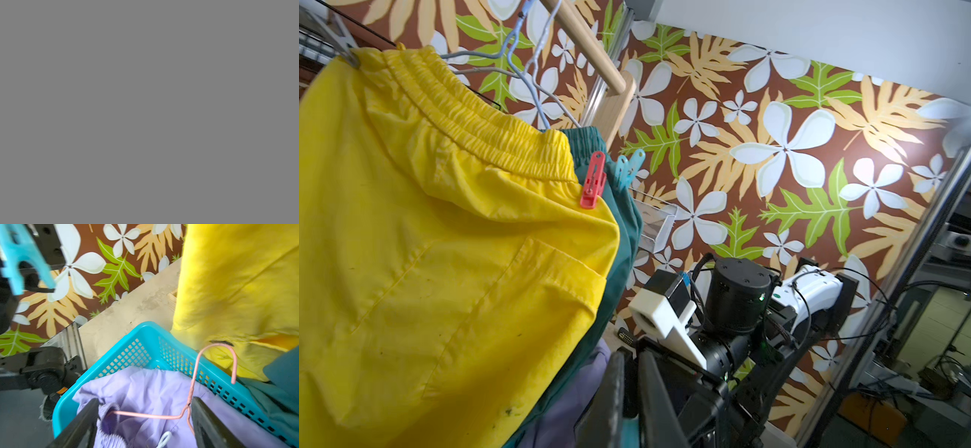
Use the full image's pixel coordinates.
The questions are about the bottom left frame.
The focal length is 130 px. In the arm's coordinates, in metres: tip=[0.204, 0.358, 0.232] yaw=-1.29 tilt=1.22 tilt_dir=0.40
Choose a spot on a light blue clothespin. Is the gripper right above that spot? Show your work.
Light blue clothespin: pixel (17, 259)
Where the gripper would land: (178, 436)
Gap right in the picture ≈ -0.049 m
Gap up in the picture ≈ 0.054 m
Picture right, in the arm's axes = (cos(yaw), sin(yaw)) = (cos(-1.29), sin(-1.29)) = (0.277, -0.961)
Picture up, in the arm's axes = (-sin(yaw), cos(yaw)) = (0.961, 0.277)
Move = gap right × picture right + gap up × picture up = -0.049 × (0.277, -0.961) + 0.054 × (0.961, 0.277) = (0.038, 0.062) m
Target = tip + move = (0.204, 0.358) + (0.038, 0.062) = (0.242, 0.420) m
Distance to move = √(0.038² + 0.062²) = 0.073 m
Lined up (within 0.02 m)? 0.073 ≥ 0.02, so no
